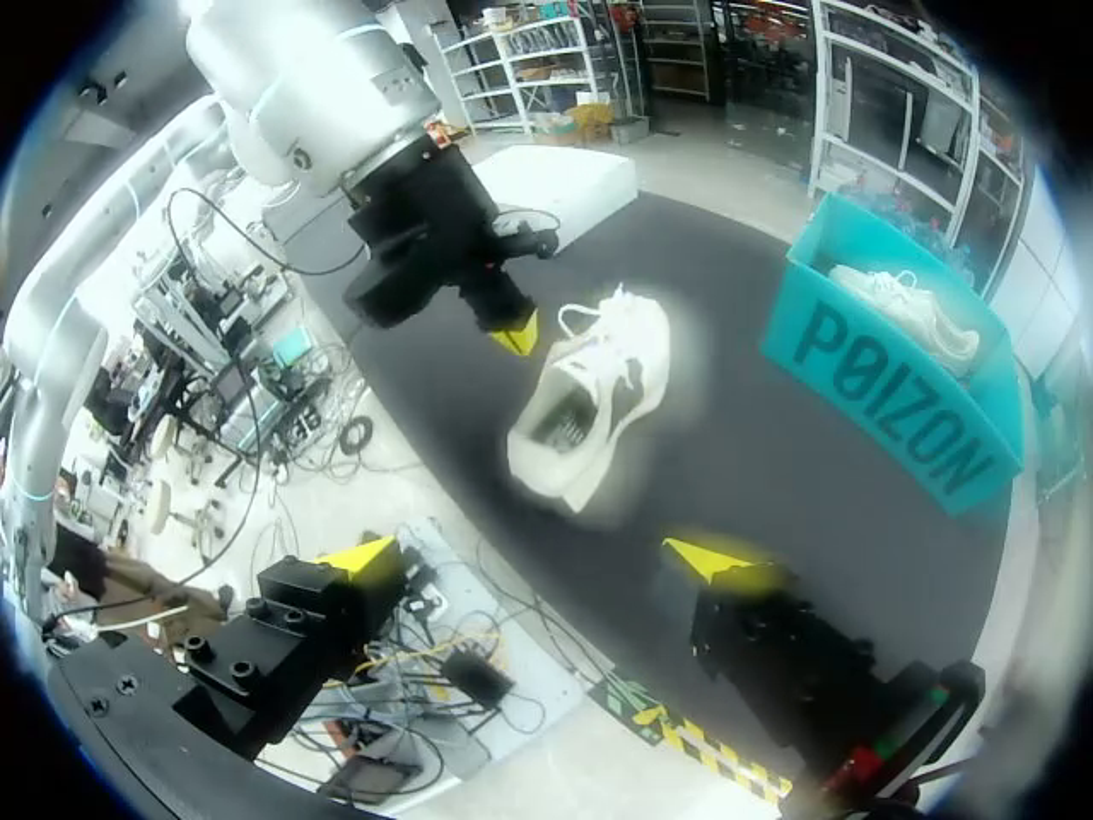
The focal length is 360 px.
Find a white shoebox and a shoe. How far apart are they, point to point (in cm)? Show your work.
White shoebox: at (571, 183), depth: about 56.0 cm
Shoe: at (605, 374), depth: about 33.2 cm
Offset in the image plane: about 38.4 cm
Depth offset = 56.0 - 33.2 = 22.8 cm
Straight-line distance = sqrt(offset in the image plane^2 + depth offset^2) = sqrt(38.4^2 + 22.8^2) = 44.7 cm
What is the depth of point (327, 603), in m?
0.064
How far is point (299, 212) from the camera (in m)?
1.533
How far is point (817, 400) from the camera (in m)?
0.356
